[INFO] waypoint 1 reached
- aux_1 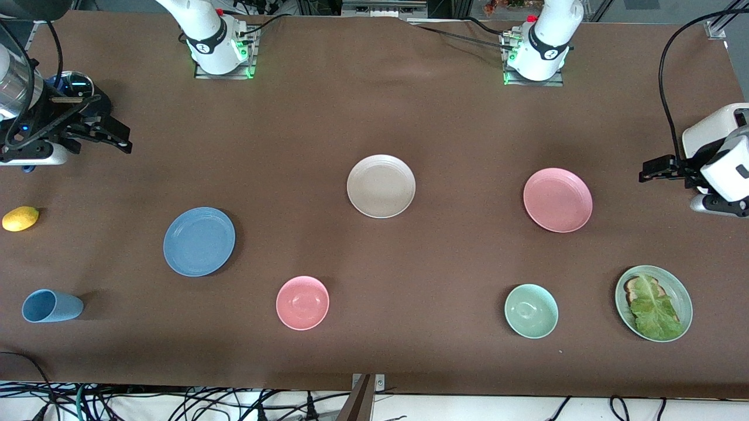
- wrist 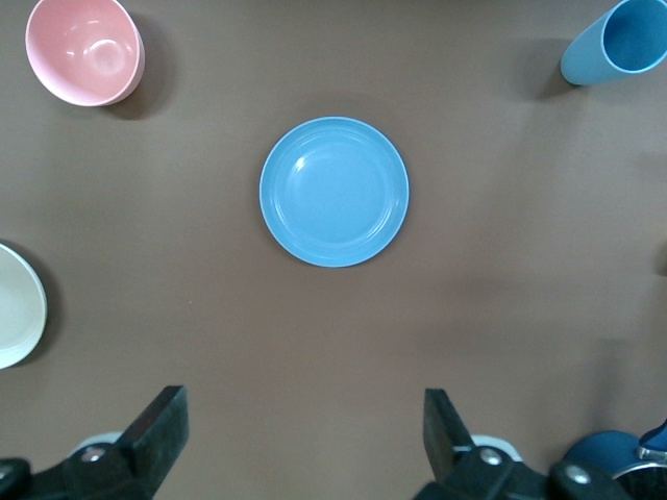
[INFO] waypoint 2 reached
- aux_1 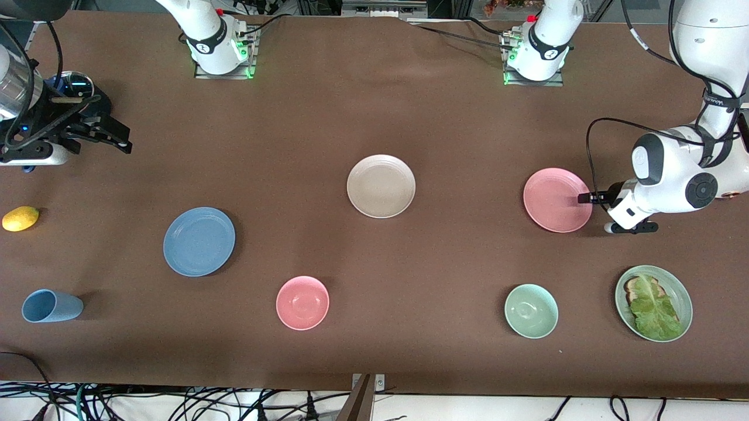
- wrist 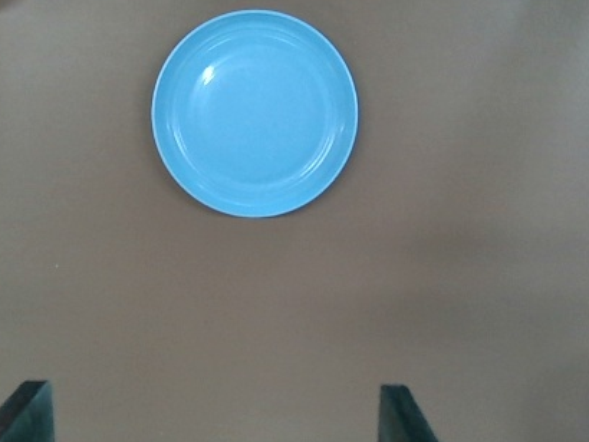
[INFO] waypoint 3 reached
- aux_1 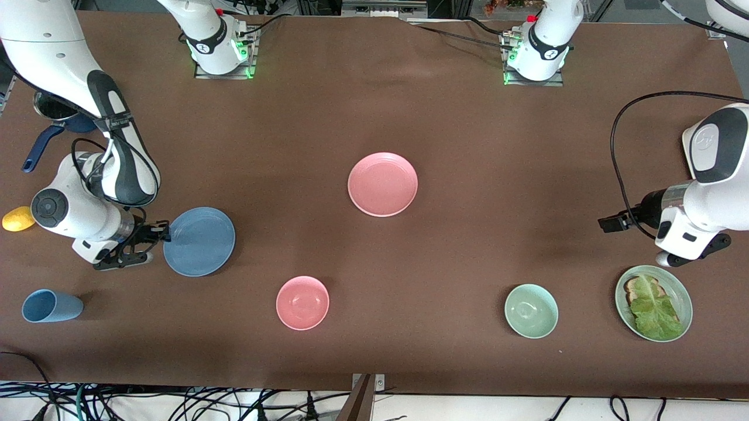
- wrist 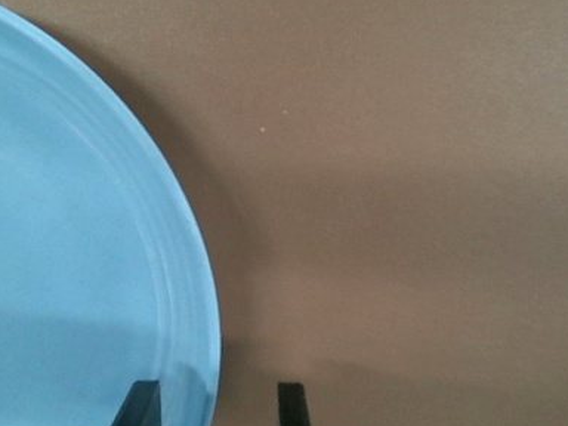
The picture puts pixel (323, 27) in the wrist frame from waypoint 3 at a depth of 0.162 m.
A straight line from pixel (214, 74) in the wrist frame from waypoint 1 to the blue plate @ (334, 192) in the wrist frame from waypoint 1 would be 0.224 m long.
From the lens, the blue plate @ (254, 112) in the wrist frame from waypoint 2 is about 0.548 m away.
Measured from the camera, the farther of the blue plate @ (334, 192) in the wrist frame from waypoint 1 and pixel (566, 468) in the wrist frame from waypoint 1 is the blue plate @ (334, 192) in the wrist frame from waypoint 1.
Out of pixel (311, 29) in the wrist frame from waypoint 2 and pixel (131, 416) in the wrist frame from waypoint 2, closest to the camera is pixel (311, 29) in the wrist frame from waypoint 2.
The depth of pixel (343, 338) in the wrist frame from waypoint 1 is 0.594 m.
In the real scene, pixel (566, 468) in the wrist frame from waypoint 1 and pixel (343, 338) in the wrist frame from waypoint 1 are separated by 0.502 m, point to point.
